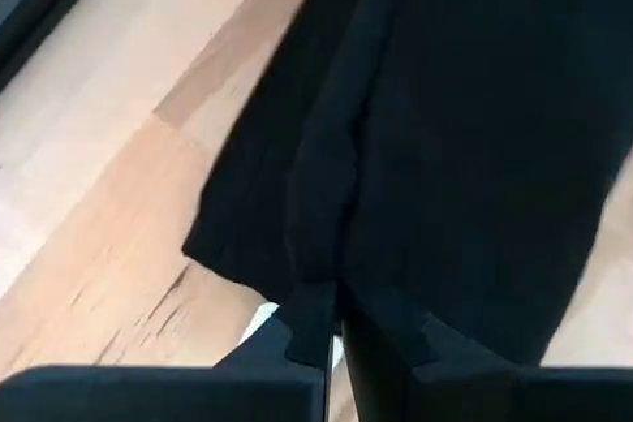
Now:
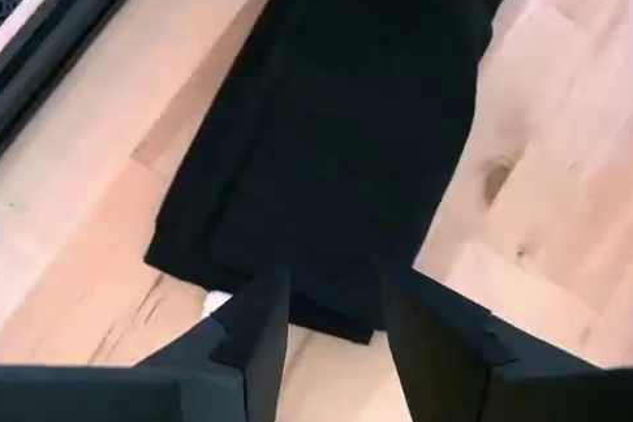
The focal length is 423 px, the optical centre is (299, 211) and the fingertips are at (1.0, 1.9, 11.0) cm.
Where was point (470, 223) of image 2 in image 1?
[627, 233]
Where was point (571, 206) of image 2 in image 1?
out of view
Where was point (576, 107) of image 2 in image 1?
out of view
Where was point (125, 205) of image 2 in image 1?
[144, 174]
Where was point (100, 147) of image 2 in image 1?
[115, 95]
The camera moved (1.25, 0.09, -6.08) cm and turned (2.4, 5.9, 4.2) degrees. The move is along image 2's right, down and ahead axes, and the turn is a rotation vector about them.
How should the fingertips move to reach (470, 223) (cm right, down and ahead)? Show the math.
Match in image 1: (627, 233)
Lens distortion: small
With the camera's turn undone = (627, 233) rotated by (-2.4, -5.9, -4.2) degrees = (564, 228)
Disparity in x = 564 - 470 = 94 px
Pixels from centre = 564 - 299 = 265 px
Depth = (focal length * move right - pixels from centre * move ahead) / disparity = (423 * 1.25 - 265 * (-6.08)) / 94 = (528.75 - (-1611.2)) / 94 = 2139.95 / 94 = 22.8 cm
Right of the camera = (x - centre x) * depth / focal length = (470 - 299) * 22.8 / 423 = 9.2 cm
Down from the camera = (y - centre y) * depth / focal length = (223 - 211) * 22.8 / 423 = 0.6 cm
From the fingertips = (right, down, depth) - fingertips = (9.2, 0.6, 22.8) - (1.0, 1.9, 11.0) = (8.2, -1.3, 11.8) cm
Between the fingers? no
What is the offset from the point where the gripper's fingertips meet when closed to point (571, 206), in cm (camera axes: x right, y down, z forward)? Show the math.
Match in image 1: out of view, so can't triangulate
Depth by eye ≈ 23.9 cm
Right of the camera = (x - centre x) * depth / focal length = (571 - 299) * 23.9 / 423 = 15.4 cm
Down from the camera = (y - centre y) * depth / focal length = (206 - 211) * 23.9 / 423 = -0.3 cm
From the fingertips = (right, down, depth) - fingertips = (15.4, -0.3, 23.9) - (1.0, 1.9, 11.0) = (14.4, -2.2, 12.9) cm
Between the fingers? no
